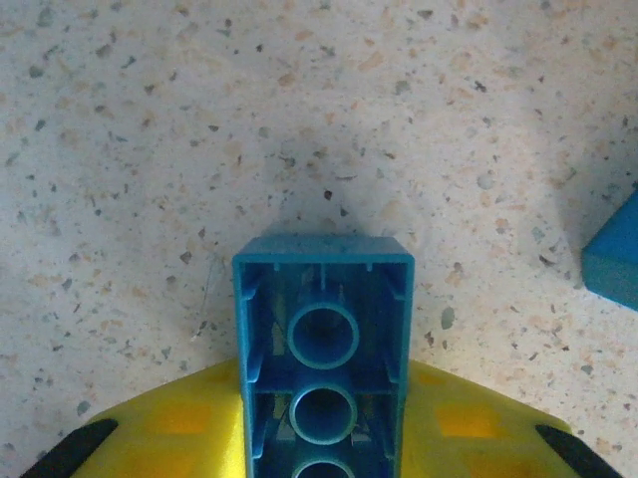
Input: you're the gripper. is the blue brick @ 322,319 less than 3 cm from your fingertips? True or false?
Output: true
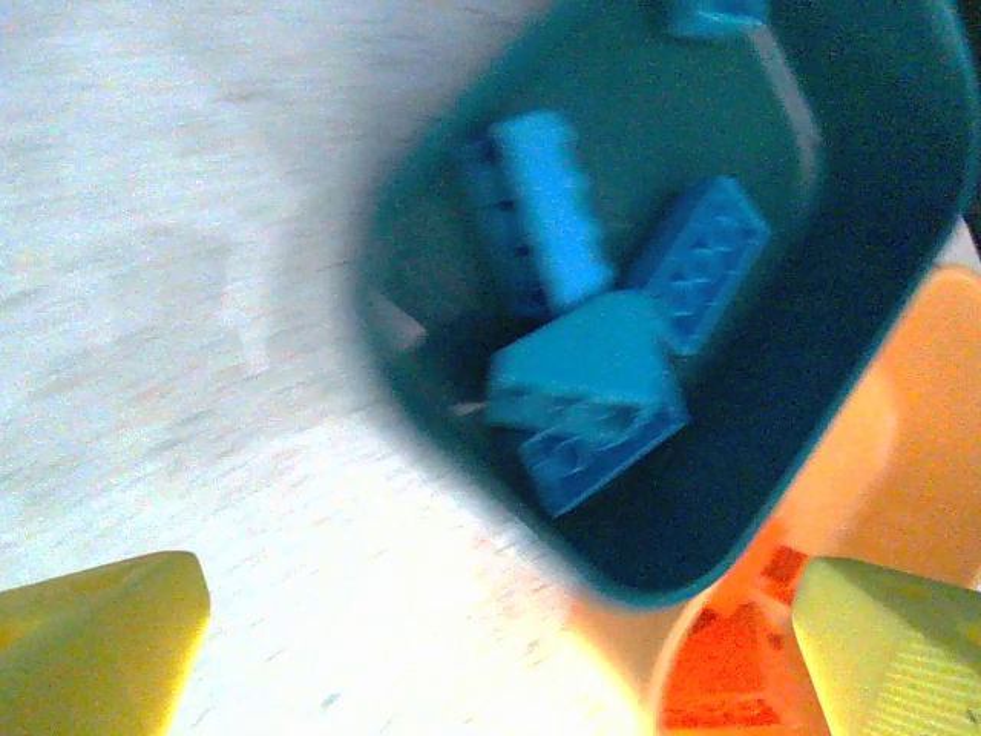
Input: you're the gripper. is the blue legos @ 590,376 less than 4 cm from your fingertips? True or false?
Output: false
